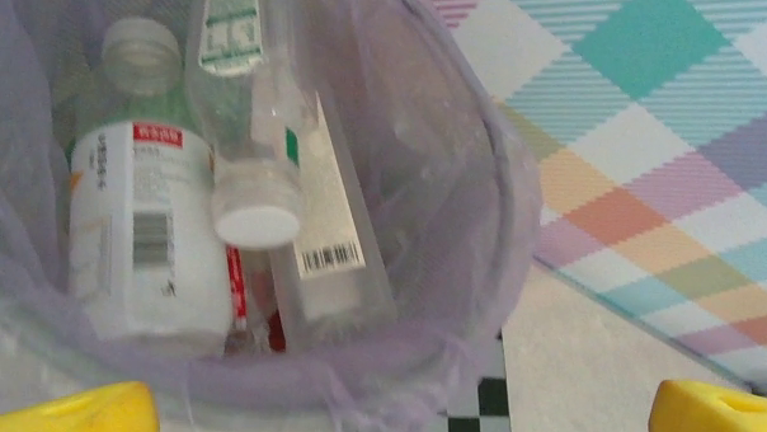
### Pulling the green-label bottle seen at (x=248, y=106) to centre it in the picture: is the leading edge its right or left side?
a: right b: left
a

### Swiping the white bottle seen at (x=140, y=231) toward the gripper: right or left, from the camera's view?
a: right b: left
a

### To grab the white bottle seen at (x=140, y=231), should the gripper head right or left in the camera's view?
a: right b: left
b

